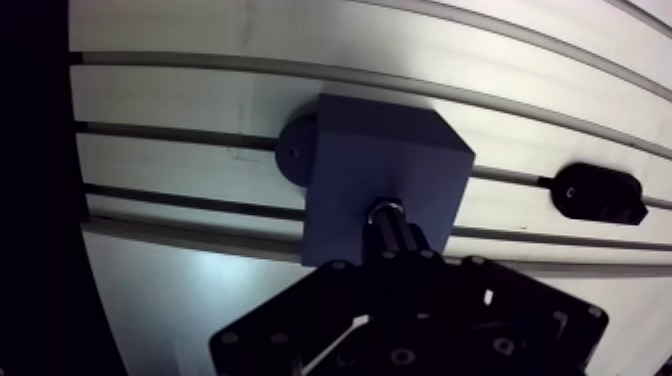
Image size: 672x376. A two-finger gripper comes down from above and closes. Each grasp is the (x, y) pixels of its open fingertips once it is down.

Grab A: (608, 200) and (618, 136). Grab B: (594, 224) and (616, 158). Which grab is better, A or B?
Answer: B

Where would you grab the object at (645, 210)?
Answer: [[592, 233], [614, 146]]

